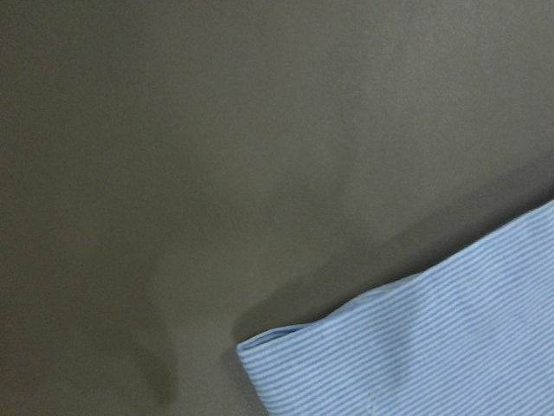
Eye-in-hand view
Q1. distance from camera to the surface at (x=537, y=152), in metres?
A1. 0.182 metres

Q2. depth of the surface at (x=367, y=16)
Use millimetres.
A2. 165 millimetres

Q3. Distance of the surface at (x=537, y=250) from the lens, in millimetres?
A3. 172 millimetres

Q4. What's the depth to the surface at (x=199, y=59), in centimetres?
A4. 15.3 centimetres

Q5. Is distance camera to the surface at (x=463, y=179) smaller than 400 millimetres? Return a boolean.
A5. True

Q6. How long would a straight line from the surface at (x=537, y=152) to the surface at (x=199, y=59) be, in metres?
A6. 0.153 metres

